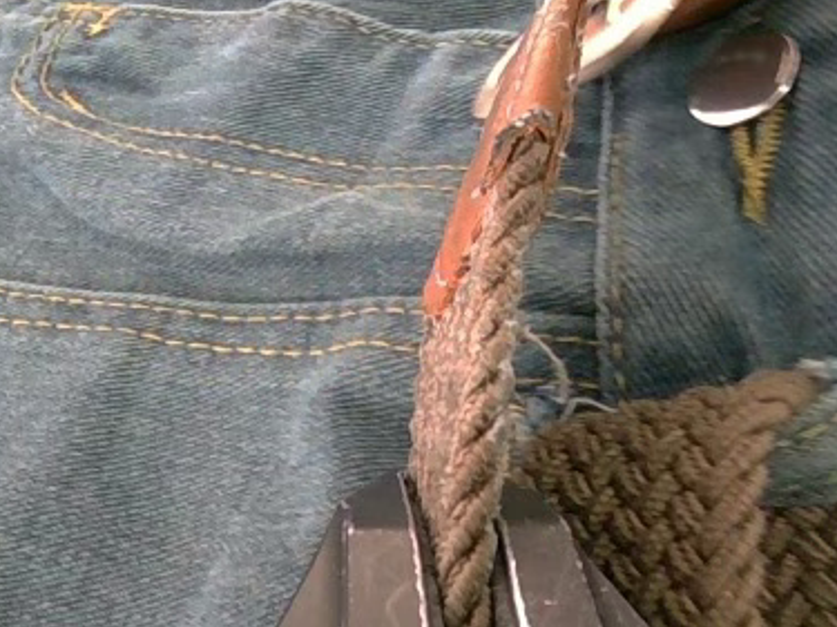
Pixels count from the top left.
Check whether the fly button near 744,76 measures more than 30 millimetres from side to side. no
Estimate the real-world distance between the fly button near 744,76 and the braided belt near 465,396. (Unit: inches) 3.3 inches
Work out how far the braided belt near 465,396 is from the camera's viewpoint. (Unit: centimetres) 7.9 centimetres
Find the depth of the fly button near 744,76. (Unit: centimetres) 12.9 centimetres
